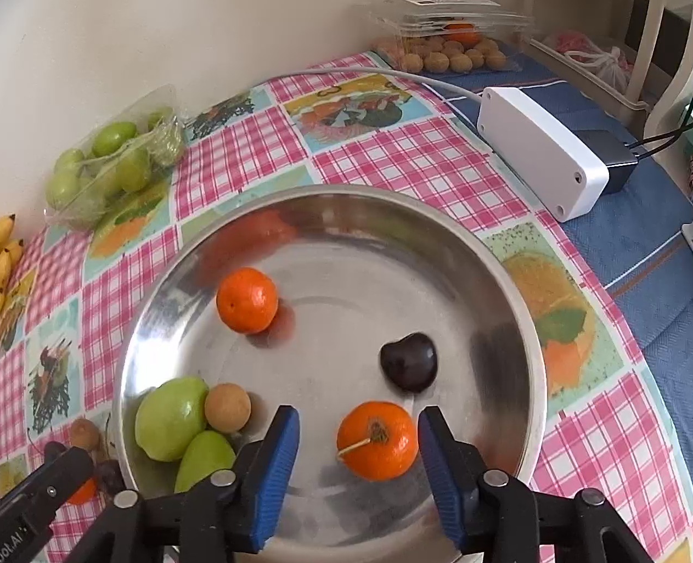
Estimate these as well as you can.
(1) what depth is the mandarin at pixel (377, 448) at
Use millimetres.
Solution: Roughly 127 mm.
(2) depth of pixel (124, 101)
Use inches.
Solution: Approximately 12.3 in.
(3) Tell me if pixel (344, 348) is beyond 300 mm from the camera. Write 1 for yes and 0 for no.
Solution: 0
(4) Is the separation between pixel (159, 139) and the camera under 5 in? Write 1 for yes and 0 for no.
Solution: 0
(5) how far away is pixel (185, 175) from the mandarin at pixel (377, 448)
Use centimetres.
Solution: Best guess: 30.0 cm.
